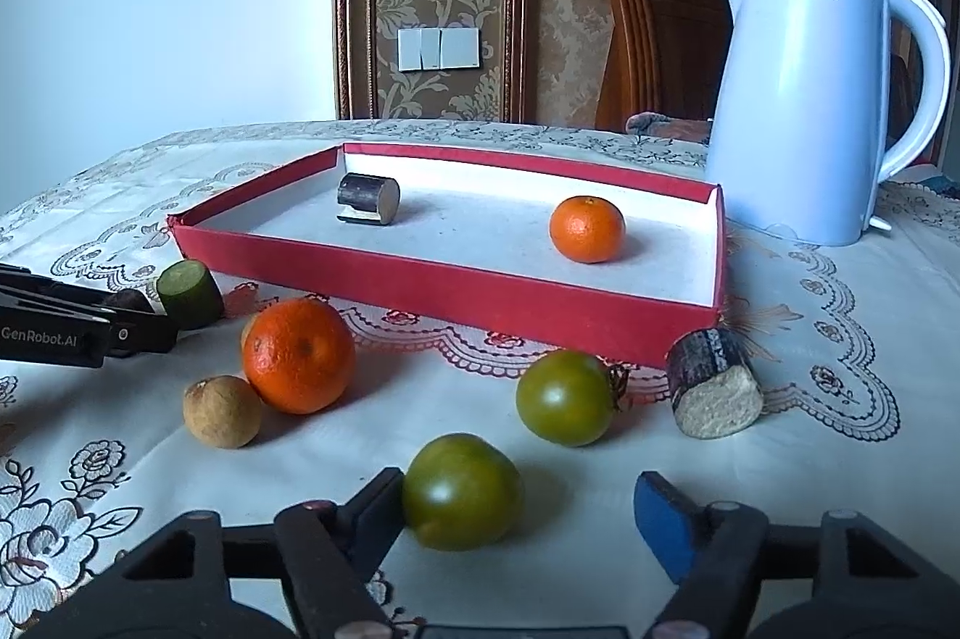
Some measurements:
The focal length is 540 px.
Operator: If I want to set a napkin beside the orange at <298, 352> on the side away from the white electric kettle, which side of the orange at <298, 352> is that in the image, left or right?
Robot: left
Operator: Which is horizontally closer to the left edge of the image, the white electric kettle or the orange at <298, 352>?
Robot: the orange
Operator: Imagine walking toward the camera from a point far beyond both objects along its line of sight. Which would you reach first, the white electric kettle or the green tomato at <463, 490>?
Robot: the white electric kettle
